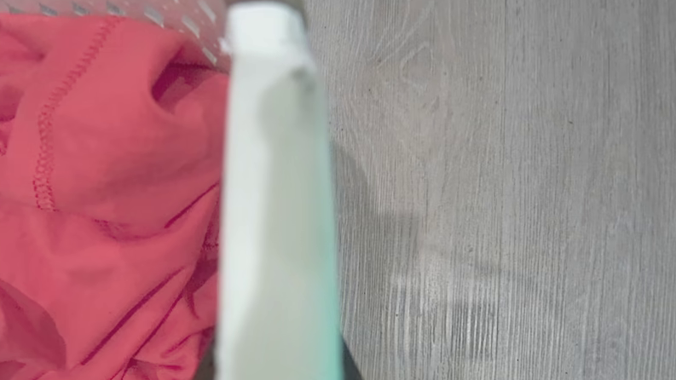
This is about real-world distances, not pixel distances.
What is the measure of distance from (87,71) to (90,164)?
0.03 m

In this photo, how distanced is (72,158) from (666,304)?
1.397ft

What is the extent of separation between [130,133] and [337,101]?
0.30 m

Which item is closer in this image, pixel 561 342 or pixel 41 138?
pixel 41 138

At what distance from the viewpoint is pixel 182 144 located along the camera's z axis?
0.374ft

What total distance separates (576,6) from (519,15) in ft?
0.16

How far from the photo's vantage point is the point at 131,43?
0.11 metres

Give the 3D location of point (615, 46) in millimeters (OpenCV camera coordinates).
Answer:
(233, -121, 400)

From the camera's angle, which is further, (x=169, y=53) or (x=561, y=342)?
(x=561, y=342)

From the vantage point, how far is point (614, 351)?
1.150 feet

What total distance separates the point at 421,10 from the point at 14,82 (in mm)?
361

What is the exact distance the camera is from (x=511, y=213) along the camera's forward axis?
1.228ft

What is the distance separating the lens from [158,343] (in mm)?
136

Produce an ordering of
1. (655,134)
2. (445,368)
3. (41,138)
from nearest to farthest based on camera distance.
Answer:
(41,138) < (445,368) < (655,134)

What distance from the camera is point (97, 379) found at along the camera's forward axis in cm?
12.9

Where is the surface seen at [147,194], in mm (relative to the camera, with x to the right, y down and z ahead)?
(-56, 1, 117)

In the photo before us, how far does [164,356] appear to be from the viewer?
0.447 ft

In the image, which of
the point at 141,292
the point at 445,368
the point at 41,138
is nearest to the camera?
the point at 41,138

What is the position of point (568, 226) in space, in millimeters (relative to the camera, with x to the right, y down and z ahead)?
(186, 31, 372)

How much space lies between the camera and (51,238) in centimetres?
11.9

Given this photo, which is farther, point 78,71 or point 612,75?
point 612,75

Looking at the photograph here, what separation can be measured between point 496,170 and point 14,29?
13.83 inches

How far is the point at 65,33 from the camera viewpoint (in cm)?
11.0
